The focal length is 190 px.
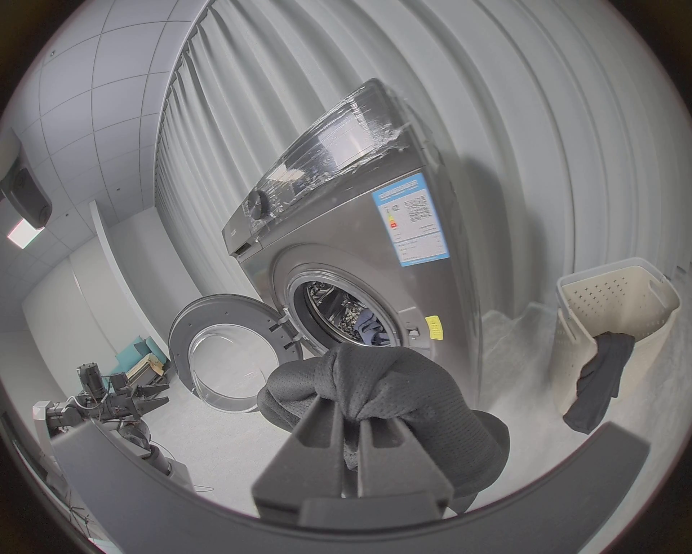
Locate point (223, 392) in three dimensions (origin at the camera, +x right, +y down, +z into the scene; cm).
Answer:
(-43.1, 40.6, 51.7)

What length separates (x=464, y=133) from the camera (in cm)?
47.4

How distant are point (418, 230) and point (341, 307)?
24.51 inches

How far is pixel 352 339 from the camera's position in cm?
59.6

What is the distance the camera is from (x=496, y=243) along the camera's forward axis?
0.604 metres

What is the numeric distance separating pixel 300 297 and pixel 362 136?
1.411ft

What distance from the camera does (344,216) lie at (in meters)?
0.264

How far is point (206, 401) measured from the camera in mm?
464

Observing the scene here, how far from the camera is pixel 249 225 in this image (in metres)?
0.396

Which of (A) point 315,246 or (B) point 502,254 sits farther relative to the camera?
(B) point 502,254

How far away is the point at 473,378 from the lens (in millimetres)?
305

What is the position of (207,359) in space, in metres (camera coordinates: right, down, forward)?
(-0.441, 0.263, 0.480)

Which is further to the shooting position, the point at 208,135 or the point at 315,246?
the point at 208,135

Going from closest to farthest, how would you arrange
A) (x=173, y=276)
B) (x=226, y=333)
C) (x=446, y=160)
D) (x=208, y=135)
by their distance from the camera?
(x=226, y=333)
(x=446, y=160)
(x=208, y=135)
(x=173, y=276)

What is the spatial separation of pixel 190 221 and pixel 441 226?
267.8cm

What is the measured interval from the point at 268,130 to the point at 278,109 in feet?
0.406

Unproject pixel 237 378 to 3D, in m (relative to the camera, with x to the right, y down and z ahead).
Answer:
(-0.364, 0.341, 0.527)

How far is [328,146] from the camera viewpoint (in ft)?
0.703

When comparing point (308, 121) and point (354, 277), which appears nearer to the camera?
point (354, 277)

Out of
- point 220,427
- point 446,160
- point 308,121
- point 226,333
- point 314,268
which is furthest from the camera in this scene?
point 220,427

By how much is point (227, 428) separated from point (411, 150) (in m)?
1.427

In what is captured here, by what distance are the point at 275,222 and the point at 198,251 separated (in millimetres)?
2635

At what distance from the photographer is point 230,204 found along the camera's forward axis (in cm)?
123.7
